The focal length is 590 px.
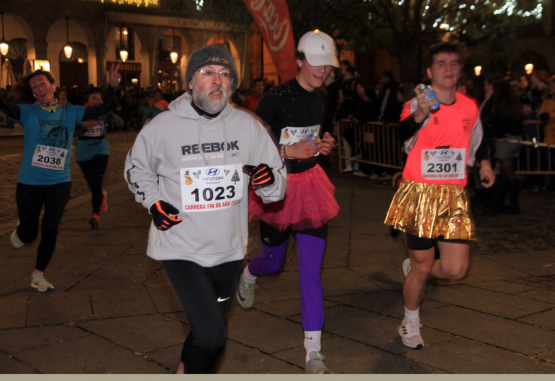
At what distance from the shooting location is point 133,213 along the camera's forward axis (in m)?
8.64

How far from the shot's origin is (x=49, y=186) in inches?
207

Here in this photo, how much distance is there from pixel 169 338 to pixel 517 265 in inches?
147

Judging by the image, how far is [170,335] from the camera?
418 centimetres

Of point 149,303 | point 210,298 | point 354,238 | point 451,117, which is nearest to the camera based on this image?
point 210,298

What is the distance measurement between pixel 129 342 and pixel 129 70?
35203 mm

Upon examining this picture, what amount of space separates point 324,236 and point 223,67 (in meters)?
1.33

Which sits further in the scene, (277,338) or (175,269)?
(277,338)

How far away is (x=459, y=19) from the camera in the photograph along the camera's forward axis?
1809 cm

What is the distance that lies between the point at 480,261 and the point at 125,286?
3.57m

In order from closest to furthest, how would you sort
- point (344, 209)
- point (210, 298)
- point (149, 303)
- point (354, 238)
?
point (210, 298)
point (149, 303)
point (354, 238)
point (344, 209)

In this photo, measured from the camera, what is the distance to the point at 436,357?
3.79 meters

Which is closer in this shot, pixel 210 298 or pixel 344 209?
pixel 210 298

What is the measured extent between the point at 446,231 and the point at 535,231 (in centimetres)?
425

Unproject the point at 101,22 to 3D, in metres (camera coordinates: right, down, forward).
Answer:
(-10.34, -9.90, 34.97)

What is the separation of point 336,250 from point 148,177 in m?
3.87

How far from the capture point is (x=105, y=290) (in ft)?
17.1

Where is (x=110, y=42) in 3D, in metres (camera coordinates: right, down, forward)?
(-10.08, -8.92, 35.91)

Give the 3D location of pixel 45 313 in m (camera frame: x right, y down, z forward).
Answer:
(-1.81, 0.96, 4.63)

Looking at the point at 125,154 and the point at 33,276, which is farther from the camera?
the point at 125,154

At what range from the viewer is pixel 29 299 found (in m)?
4.96

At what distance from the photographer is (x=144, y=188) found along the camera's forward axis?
289cm

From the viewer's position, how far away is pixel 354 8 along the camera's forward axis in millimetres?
17047
